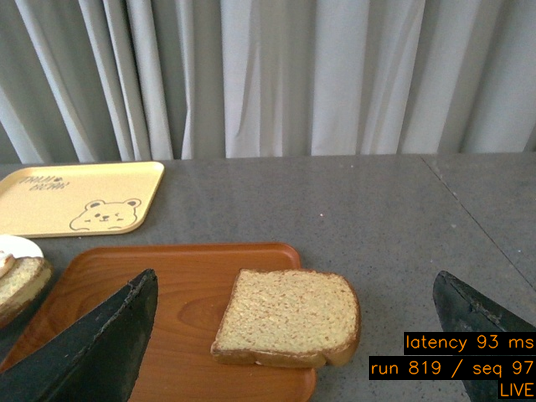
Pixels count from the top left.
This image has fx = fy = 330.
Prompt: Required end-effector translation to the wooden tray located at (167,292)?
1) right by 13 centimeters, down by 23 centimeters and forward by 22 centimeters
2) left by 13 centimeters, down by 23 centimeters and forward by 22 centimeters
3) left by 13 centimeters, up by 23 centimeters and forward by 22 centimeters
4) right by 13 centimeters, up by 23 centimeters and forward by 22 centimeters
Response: 2

